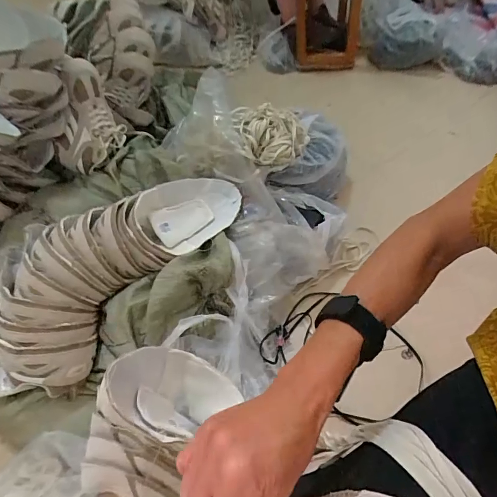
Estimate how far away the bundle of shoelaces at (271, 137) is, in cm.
84.8
